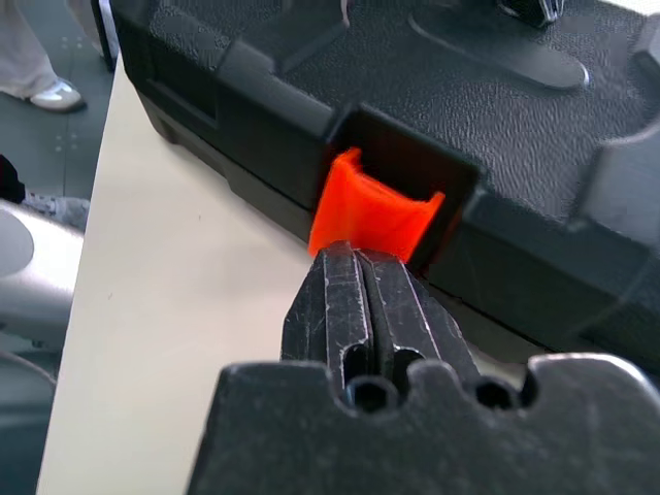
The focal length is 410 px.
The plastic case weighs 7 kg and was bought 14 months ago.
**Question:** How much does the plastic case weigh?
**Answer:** 7 kg

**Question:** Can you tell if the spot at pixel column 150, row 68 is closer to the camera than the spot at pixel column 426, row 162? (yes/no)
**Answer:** No

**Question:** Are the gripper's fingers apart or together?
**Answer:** The gripper is closed, with its fingers together.

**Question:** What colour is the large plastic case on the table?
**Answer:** Black

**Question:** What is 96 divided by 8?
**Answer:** 12

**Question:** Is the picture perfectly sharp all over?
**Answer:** No, parts of it look soft and a little blurry.

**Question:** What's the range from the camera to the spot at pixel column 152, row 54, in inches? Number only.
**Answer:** 5.5

